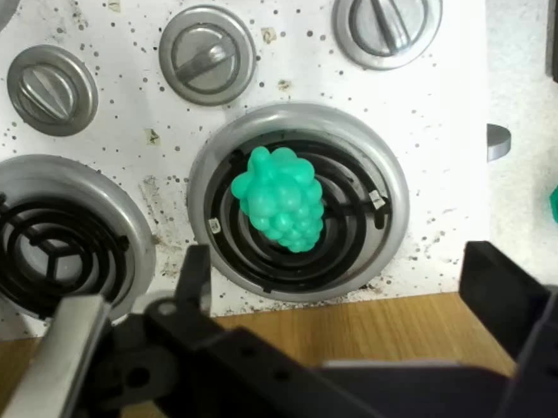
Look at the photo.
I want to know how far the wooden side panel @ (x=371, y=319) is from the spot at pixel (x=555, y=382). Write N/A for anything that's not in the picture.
Approximately 23.1 centimetres
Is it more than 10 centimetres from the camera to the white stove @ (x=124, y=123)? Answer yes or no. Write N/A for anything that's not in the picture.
Yes
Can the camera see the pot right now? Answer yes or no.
No
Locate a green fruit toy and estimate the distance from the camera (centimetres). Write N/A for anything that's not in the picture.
(x=282, y=198), 22.5 centimetres
